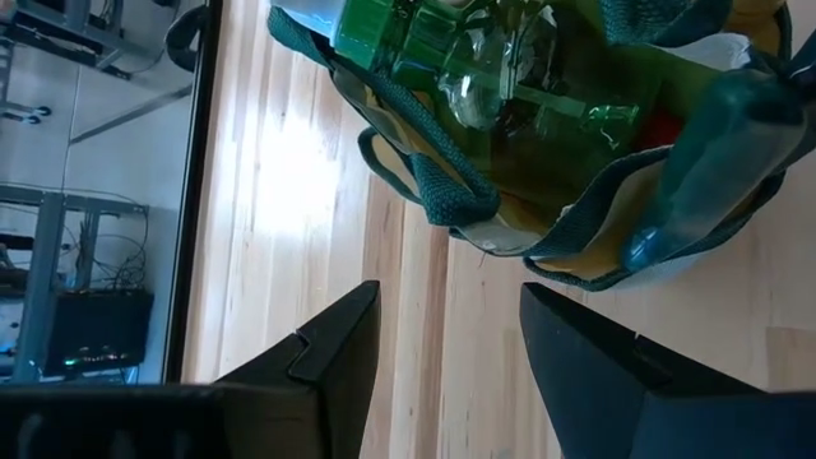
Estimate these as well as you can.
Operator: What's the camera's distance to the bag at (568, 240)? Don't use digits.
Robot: Thirteen centimetres.
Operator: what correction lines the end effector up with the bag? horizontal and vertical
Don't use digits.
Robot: Right four centimetres / up one centimetre.
